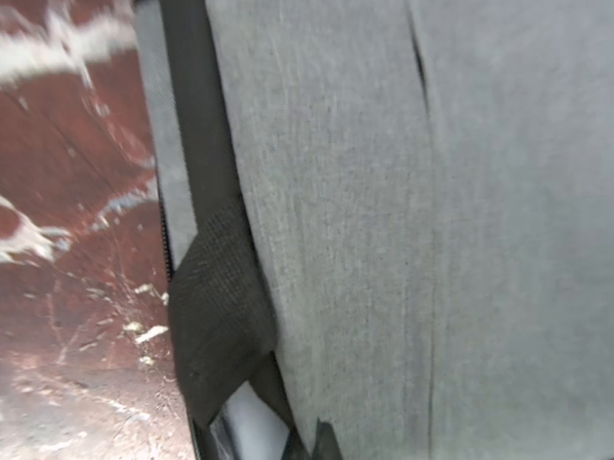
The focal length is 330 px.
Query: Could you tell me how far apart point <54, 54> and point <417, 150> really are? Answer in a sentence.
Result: It comes to 146 mm.
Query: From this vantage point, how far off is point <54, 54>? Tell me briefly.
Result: Depth: 135 mm.
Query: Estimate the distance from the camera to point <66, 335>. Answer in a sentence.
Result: The depth is 130 mm.
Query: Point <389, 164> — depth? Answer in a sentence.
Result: Point <389, 164> sits about 125 mm away.
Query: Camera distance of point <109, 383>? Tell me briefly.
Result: 133 mm.
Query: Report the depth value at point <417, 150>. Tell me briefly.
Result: Approximately 128 mm.
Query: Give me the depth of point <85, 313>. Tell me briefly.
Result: About 132 mm from the camera.
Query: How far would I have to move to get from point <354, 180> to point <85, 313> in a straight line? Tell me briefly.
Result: Around 117 mm.
